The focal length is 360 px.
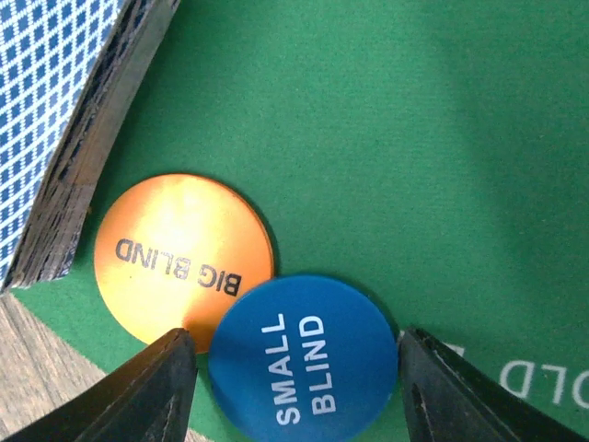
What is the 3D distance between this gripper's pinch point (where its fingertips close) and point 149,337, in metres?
0.041

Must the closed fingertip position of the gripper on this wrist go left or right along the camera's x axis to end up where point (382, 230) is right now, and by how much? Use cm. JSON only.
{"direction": "right", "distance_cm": 2.2}

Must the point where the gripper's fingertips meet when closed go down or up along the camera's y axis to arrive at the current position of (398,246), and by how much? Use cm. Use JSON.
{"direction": "up", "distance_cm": 2.8}

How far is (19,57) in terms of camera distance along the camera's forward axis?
0.213ft

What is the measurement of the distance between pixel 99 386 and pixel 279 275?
4.8 cm

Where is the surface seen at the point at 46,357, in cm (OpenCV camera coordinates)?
(-7.5, 4.2, 10.8)

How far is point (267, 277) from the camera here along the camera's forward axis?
0.306 feet

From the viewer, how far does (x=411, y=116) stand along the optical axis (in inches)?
3.48

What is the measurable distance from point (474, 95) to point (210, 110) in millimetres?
66

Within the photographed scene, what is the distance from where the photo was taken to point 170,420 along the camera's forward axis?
80 millimetres

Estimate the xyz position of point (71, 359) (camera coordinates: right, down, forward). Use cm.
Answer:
(-6.7, 4.2, 10.8)

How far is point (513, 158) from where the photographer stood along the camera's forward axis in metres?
0.088

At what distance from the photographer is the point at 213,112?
0.092 metres

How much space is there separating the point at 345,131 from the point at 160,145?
1.91 inches

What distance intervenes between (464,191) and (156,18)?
0.266 ft

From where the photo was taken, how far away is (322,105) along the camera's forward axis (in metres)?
0.090

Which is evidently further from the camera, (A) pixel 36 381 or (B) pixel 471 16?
(A) pixel 36 381

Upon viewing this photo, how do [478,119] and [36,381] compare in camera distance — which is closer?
[478,119]

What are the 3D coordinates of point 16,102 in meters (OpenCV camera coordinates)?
(-0.051, -0.022, 0.066)

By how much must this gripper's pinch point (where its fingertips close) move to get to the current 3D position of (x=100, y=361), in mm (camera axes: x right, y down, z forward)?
(-58, 7, 9)

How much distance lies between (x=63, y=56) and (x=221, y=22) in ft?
0.131

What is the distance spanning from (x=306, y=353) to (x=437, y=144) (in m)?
0.062

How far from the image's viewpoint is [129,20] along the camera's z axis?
0.068 metres

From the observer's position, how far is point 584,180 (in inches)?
3.42
